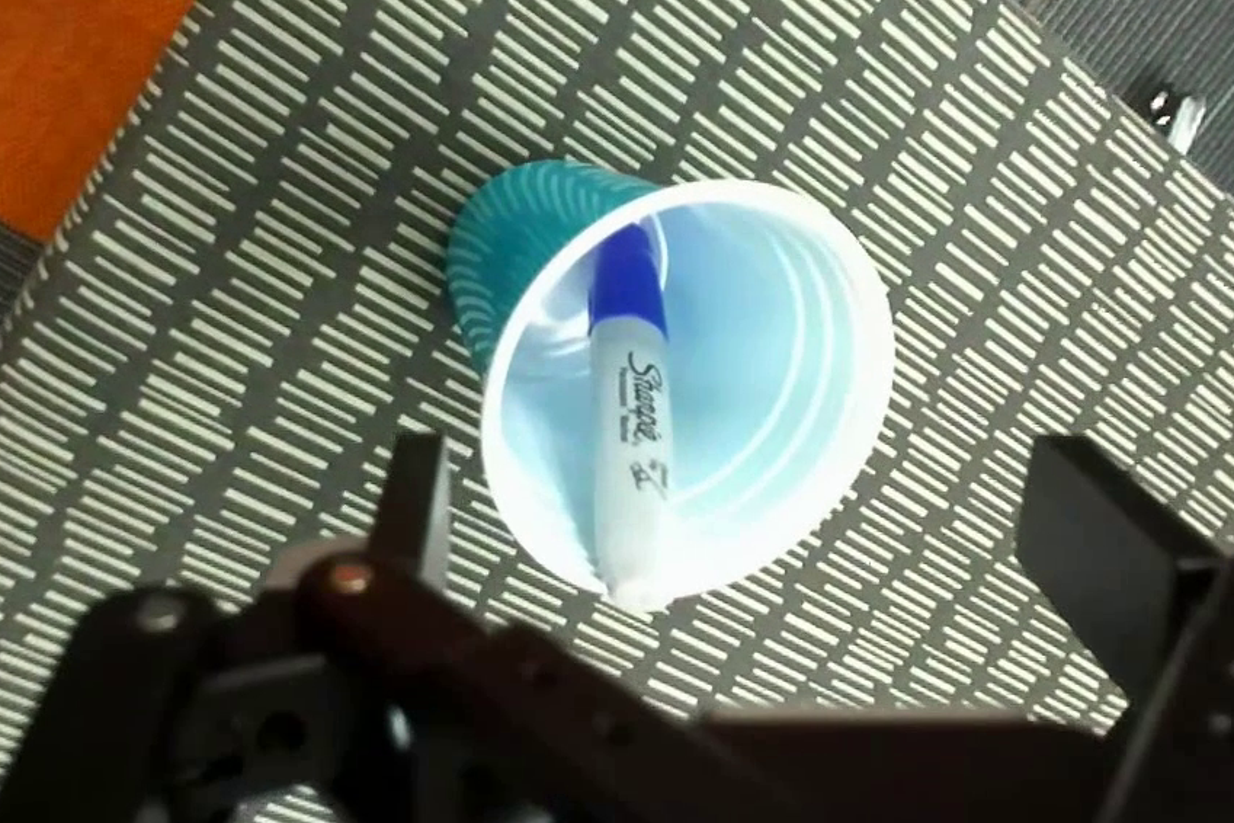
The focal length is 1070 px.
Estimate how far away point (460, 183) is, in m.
0.32
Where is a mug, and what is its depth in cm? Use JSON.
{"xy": [747, 358], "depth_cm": 27.1}
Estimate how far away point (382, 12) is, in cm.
29.8
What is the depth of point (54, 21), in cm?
73.6
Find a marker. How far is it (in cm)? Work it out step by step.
Pixel: (632, 423)
Edges: (597, 419), (670, 418)
Apparent size = √((670 − 597)² + (419 − 418)²) = 73 px
Actual size ≈ 1.8 cm
Distance = focal length × actual size ÷ apparent size = 1070 × 1.8 ÷ 73 = 26.4 cm
